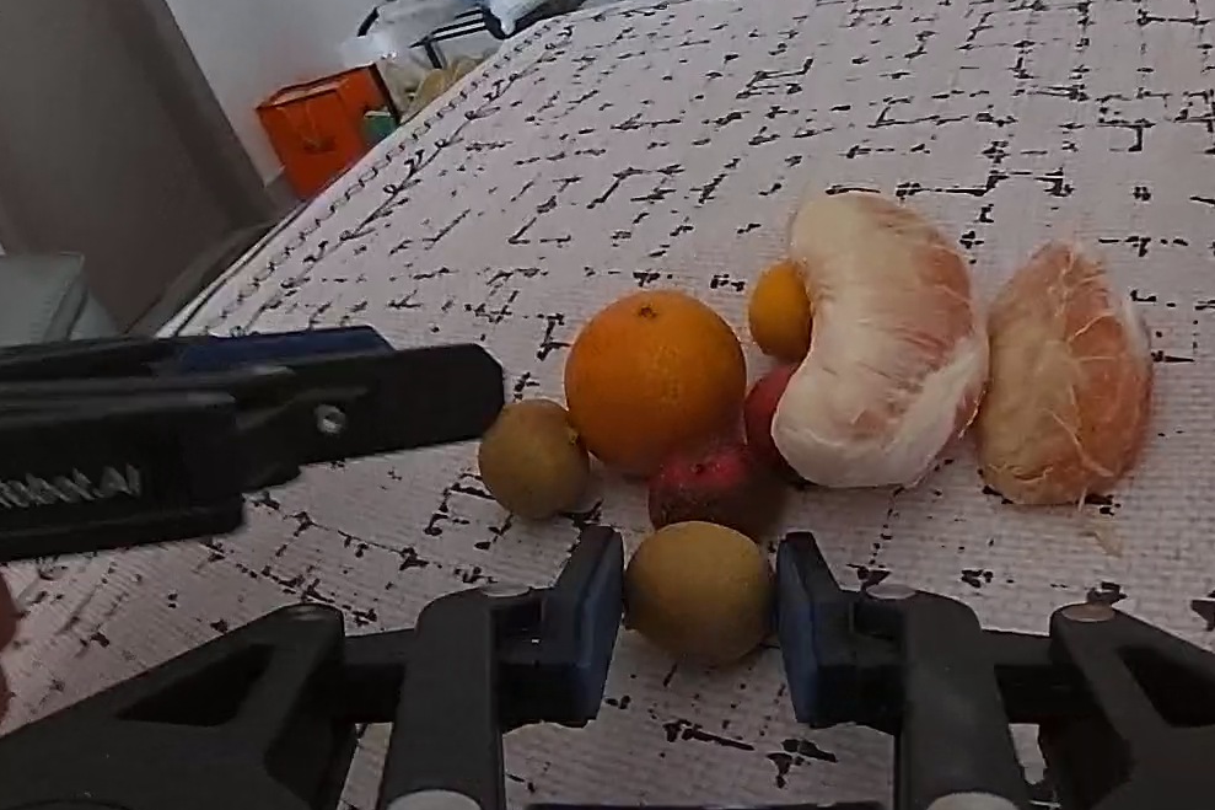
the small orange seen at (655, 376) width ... 4.0 centimetres
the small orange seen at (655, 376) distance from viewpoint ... 19.0 centimetres
